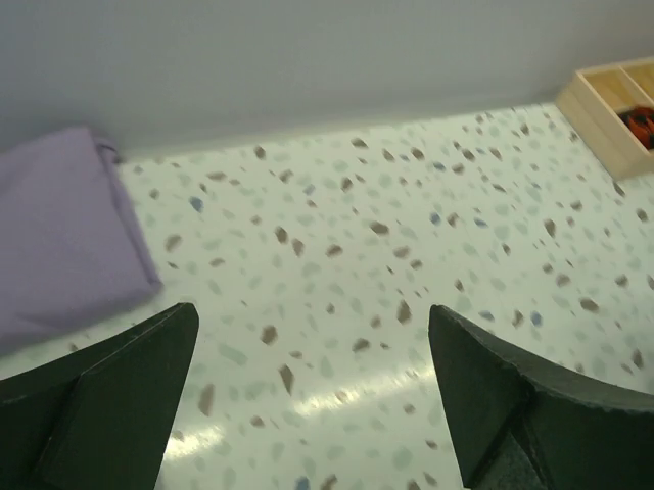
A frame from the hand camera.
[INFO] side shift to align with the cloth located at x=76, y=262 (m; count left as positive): 0.233
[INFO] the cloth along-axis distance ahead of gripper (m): 0.158
